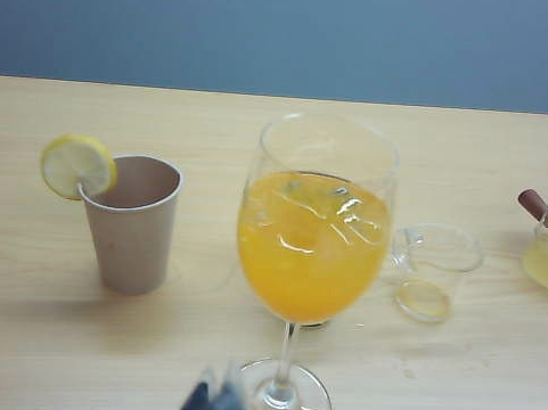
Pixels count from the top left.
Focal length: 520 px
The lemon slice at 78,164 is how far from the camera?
The depth is 0.37 metres.
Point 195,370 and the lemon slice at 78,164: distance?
0.17 metres
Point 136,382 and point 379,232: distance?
roughly 0.21 metres
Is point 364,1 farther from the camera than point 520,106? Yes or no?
No.
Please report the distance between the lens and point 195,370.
It's about 0.36 metres away.
